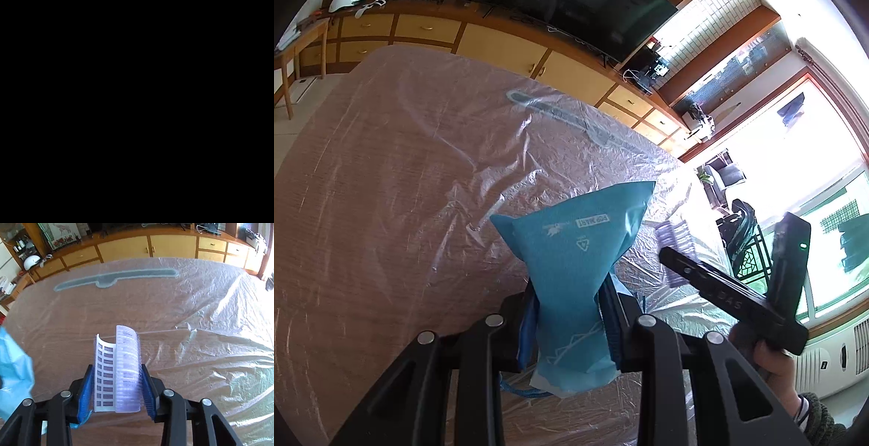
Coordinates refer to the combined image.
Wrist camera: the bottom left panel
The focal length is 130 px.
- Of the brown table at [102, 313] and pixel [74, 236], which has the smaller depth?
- The brown table at [102, 313] is closer to the camera.
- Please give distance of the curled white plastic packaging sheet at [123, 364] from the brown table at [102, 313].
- Roughly 0.103 m in a straight line.
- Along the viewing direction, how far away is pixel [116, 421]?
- It's about 0.112 m away.
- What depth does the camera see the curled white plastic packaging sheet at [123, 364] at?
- The curled white plastic packaging sheet at [123, 364] sits about 0.109 m away.
